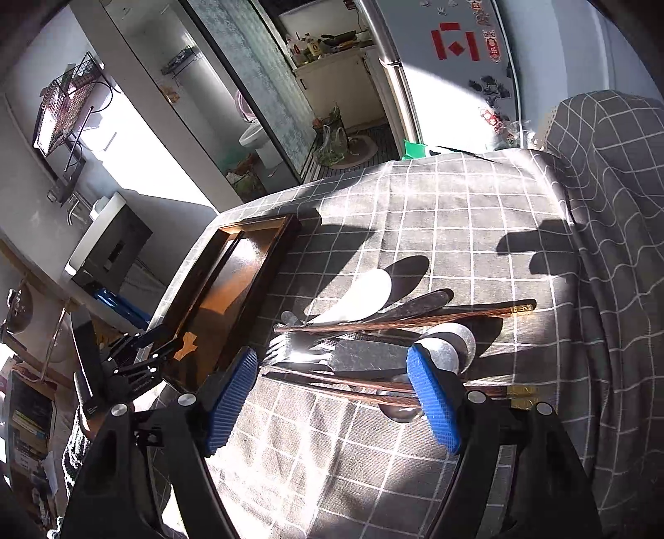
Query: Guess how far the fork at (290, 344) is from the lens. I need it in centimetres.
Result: 24.3
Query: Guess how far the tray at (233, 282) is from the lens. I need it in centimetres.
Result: 34.6
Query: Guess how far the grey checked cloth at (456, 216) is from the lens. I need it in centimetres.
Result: 26.2
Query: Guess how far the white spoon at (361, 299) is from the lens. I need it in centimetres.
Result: 24.2
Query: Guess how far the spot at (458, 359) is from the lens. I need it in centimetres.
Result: 16.1
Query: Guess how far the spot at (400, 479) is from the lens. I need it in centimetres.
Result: 14.1
